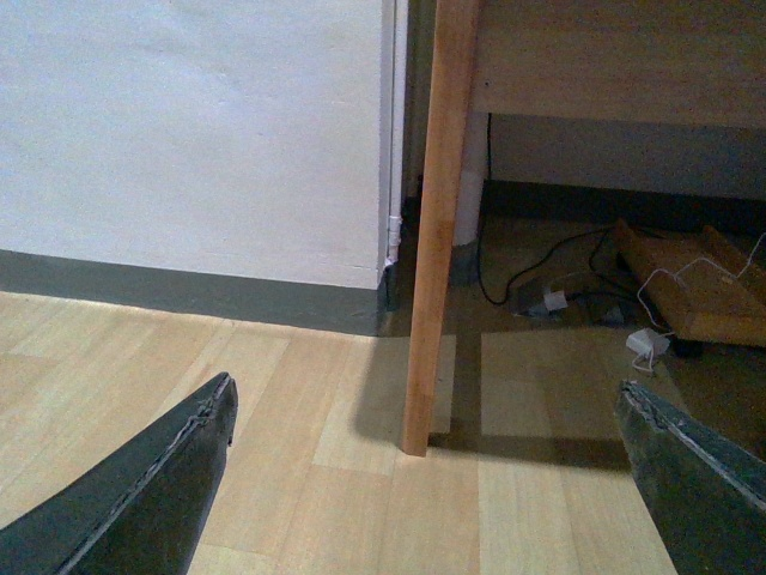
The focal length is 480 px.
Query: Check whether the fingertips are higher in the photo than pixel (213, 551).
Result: Yes.
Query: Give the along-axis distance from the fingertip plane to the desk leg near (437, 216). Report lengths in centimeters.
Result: Roughly 40.1 cm.
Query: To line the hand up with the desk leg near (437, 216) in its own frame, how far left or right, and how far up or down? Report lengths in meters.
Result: Move the gripper 0.051 m to the right and 0.112 m down.
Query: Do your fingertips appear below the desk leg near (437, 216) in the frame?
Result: Yes.
